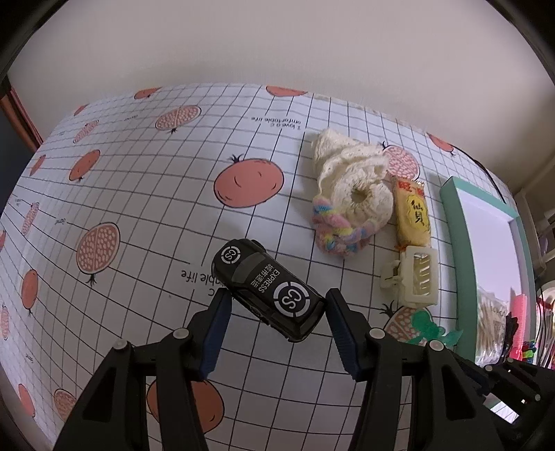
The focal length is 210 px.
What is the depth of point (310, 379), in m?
0.14
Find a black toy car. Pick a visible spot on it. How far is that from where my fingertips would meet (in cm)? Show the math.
Where the fingertips would meet: at (276, 292), depth ≈ 13.1 cm
Black toy car: at (267, 288), depth ≈ 10.5 cm
Ahead = object depth − fingertip depth = 10.5 − 13.1 = -2.6 cm
Right of the fingertips ≈ -0.4 cm
Down from the fingertips ≈ -0.9 cm
Total distance = √(ahead² + right² + down²) = √((-2.6)² + (-0.4)² + (-0.9)²) = 2.8 cm
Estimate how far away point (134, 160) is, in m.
0.22
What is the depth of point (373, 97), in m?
0.30
